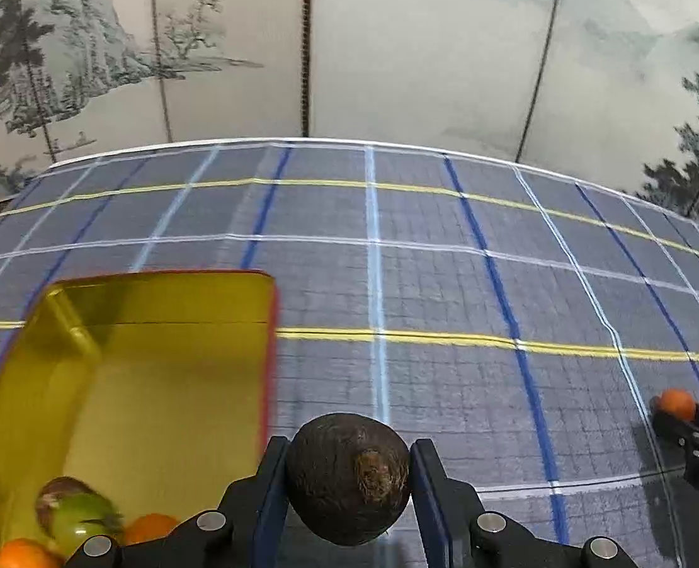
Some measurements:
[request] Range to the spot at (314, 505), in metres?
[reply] Roughly 0.085 metres
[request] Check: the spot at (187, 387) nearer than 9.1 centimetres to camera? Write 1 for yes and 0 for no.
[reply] 0
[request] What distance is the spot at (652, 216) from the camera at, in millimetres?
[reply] Roughly 487 millimetres
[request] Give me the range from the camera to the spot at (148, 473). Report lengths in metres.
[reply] Roughly 0.175 metres
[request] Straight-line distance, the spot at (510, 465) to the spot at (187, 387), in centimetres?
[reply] Roughly 20.2 centimetres
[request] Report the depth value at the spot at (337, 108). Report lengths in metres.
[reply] Roughly 0.796 metres
